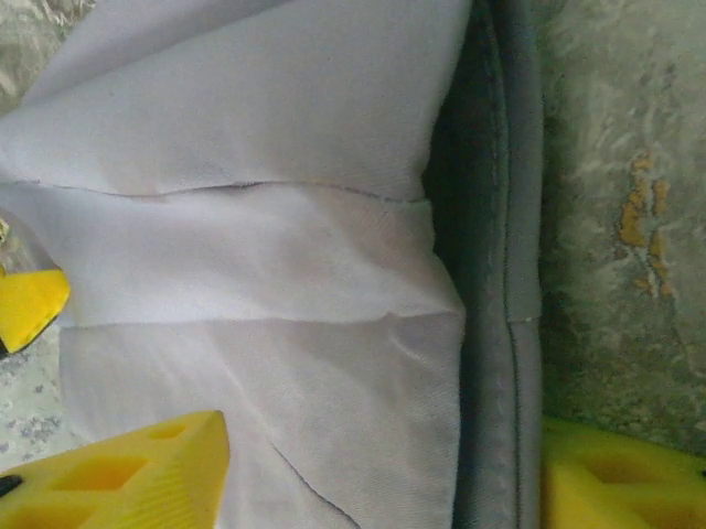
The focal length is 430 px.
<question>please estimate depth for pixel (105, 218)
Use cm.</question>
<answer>20.4</answer>
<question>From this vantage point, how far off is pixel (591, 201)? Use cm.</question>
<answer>6.5</answer>
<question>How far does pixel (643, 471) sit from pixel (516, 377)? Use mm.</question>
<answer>23</answer>
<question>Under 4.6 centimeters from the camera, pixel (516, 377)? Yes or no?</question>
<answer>No.</answer>
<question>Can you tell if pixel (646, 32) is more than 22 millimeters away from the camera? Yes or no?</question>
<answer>Yes.</answer>
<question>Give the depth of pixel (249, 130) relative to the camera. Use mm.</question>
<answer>92</answer>
